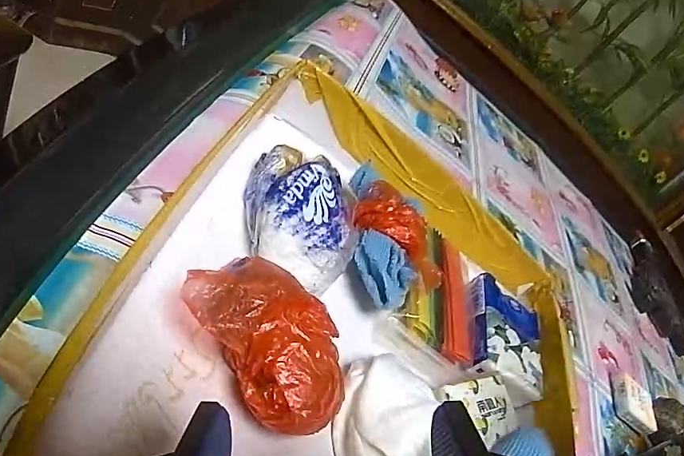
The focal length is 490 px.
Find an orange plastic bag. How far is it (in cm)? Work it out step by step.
Position in the image: (276, 333)
Edges: (230, 263), (326, 425)
Size in pixels = √((326 - 230)² + (425 - 263)²) = 188 px
Physical size ≈ 6.5 cm
Depth = focal length · physical size / size in pixels = 490 · 6.5 / 188 = 16.9 cm
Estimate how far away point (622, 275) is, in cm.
64.0
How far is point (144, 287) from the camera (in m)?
0.17
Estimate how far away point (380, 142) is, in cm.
28.7
